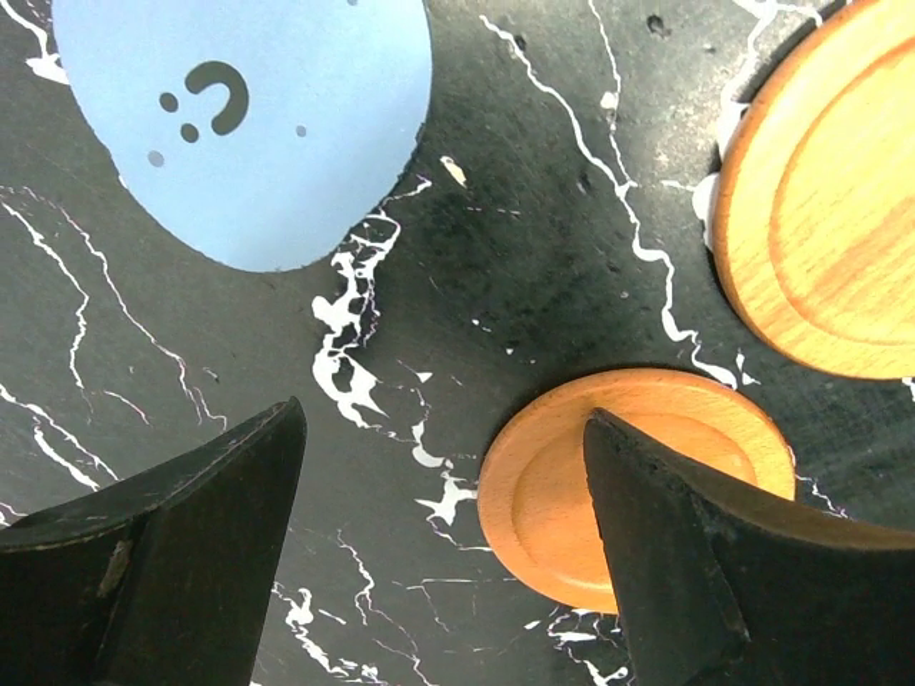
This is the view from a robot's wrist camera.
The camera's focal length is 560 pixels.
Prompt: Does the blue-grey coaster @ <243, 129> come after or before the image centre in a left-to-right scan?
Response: before

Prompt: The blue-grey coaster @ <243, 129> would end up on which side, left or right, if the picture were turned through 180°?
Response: right

